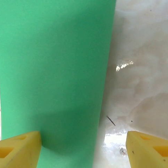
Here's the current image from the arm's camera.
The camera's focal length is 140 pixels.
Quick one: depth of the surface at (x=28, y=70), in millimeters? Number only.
97
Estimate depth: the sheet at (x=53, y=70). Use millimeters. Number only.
94
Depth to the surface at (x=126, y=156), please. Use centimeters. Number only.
11.1
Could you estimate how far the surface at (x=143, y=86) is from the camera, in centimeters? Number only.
9.7
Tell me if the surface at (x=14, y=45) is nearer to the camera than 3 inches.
No
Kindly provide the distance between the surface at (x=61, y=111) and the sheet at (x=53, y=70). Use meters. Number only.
0.030
